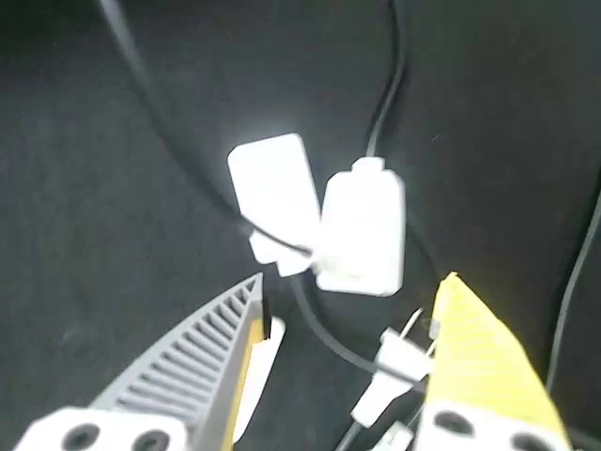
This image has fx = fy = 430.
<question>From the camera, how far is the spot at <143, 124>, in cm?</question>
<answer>Its depth is about 18.8 centimetres.</answer>
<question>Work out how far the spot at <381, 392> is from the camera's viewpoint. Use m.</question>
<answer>Around 0.171 metres.</answer>
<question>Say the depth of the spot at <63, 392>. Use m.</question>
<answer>0.179 metres, roughly.</answer>
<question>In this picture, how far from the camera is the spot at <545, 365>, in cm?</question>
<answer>The spot at <545, 365> sits about 17.5 centimetres away.</answer>
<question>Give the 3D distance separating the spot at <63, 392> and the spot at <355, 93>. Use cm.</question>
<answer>Close to 17.8 centimetres.</answer>
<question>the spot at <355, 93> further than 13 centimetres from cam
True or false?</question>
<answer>True.</answer>
